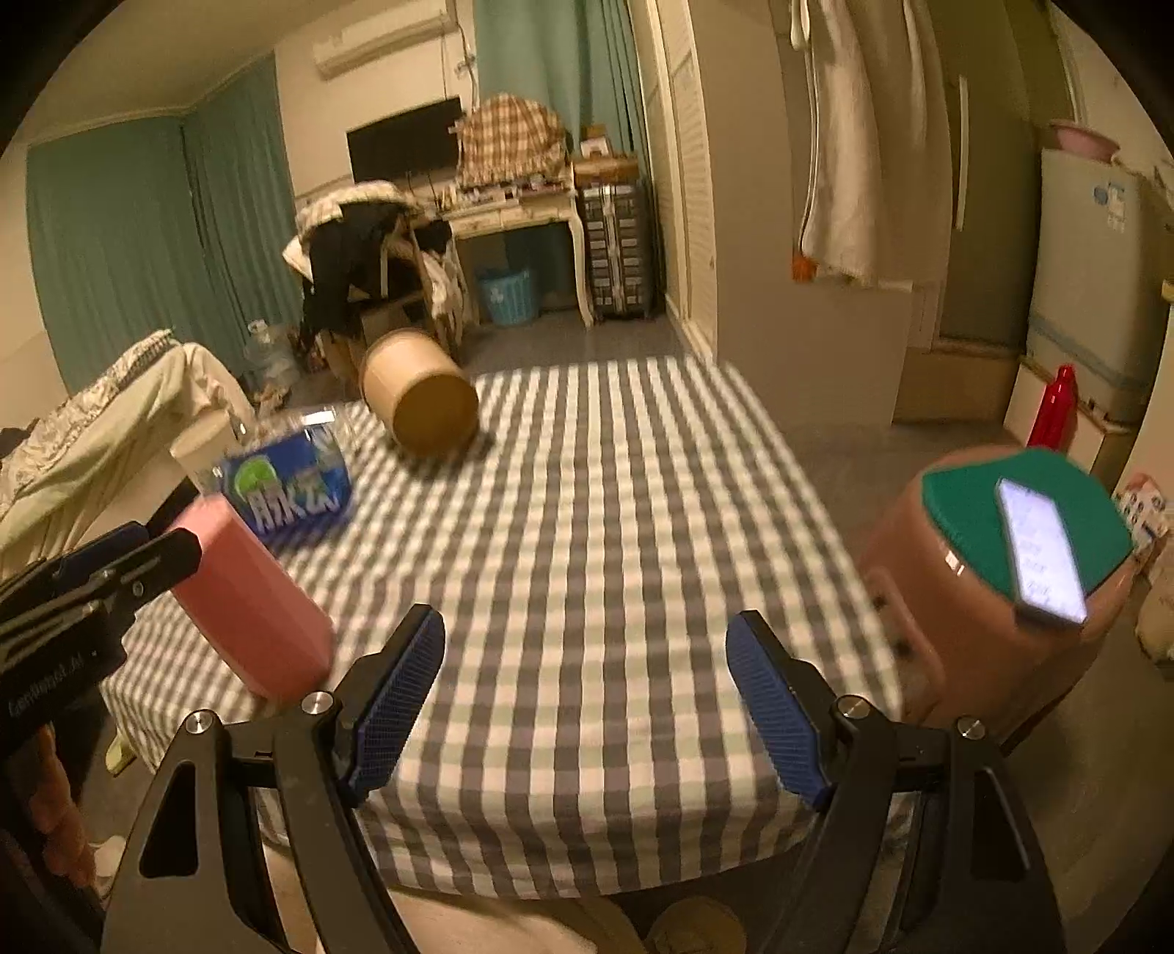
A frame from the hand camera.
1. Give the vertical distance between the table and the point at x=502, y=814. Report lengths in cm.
0.0
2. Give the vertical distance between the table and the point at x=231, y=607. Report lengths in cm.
6.2
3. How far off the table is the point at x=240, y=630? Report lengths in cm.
4.9
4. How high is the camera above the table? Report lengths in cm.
17.1
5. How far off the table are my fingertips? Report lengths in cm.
6.3
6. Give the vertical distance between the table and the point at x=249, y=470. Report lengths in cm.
5.8
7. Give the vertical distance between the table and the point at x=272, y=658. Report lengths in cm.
2.7
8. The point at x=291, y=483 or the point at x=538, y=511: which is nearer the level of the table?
point at x=538, y=511
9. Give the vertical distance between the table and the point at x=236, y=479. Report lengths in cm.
5.7
